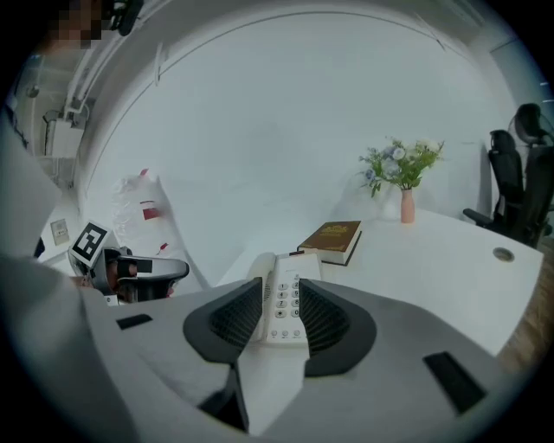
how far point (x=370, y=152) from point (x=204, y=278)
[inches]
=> I'd say 42.9 in.
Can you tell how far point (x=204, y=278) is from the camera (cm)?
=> Roughly 74.1 cm.
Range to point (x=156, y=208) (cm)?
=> That's 60.0 cm.
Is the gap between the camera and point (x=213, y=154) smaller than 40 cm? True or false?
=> False
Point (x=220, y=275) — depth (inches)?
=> Point (x=220, y=275) sits about 28.1 in away.
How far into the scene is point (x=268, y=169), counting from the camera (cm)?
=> Depth: 53.8 cm.
